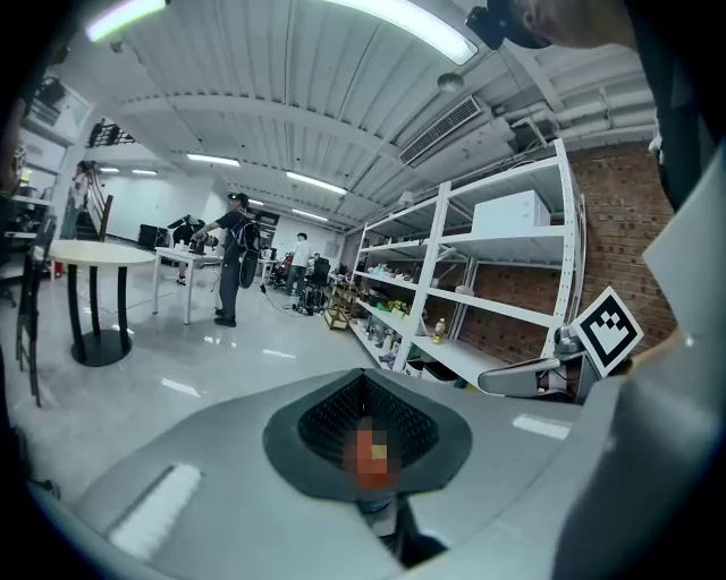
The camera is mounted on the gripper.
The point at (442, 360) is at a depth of 101.7 centimetres.
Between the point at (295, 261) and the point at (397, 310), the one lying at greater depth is the point at (295, 261).
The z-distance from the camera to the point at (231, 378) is 100.4 centimetres.
